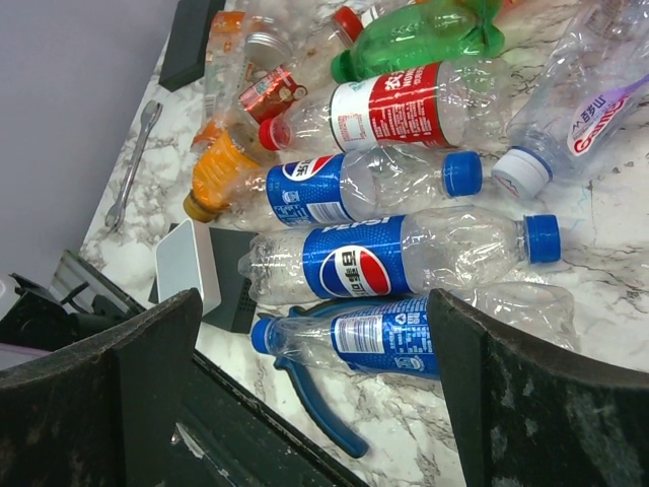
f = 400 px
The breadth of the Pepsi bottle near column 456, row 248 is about 5.3 cm.
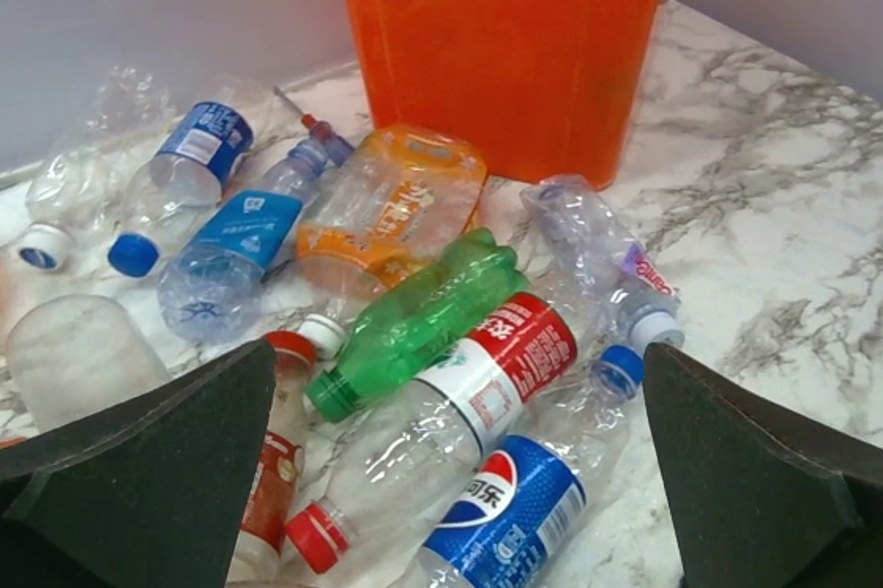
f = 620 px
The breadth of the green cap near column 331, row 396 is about 2.4 cm.
